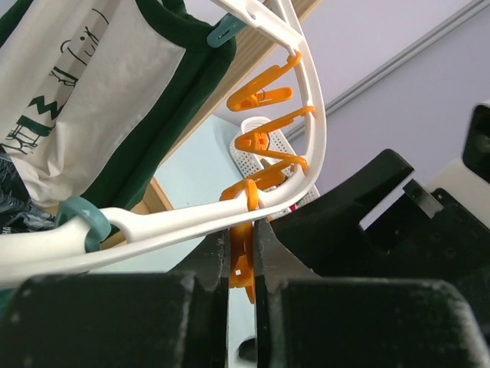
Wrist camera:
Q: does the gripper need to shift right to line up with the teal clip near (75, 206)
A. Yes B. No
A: B
